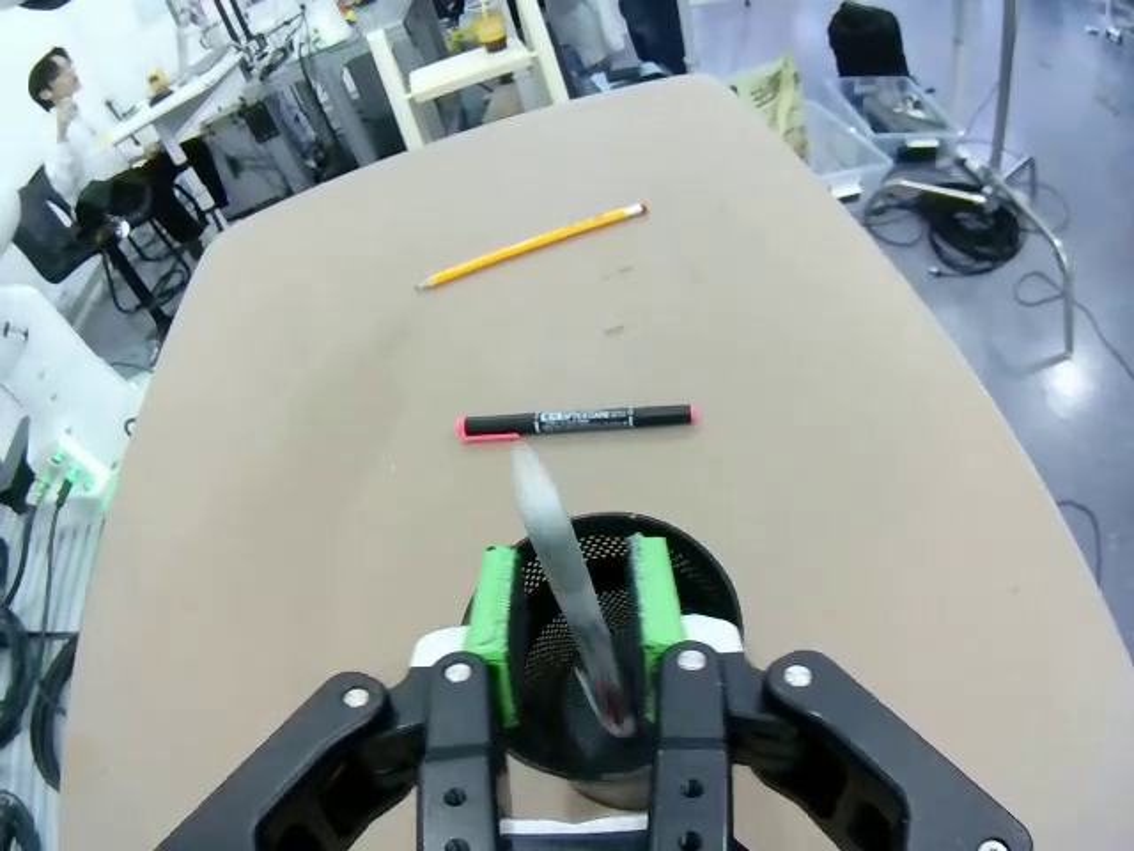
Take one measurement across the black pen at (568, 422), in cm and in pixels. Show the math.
Real size ≈ 13.3 cm
Edges: (457, 430), (696, 413)
Size in pixels = √((696 - 457)² + (430 - 413)²) = 240 px
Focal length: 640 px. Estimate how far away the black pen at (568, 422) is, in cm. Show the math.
Depth = focal length · real size / size in pixels = 640 · 13.3 / 240 = 35.5 cm
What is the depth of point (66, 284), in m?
2.714
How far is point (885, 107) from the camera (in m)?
1.935
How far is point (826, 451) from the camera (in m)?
0.303
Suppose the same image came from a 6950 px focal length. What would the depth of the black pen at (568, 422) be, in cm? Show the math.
Depth = focal length · real size / size in pixels = 6950 · 13.3 / 240 = 385.1 cm
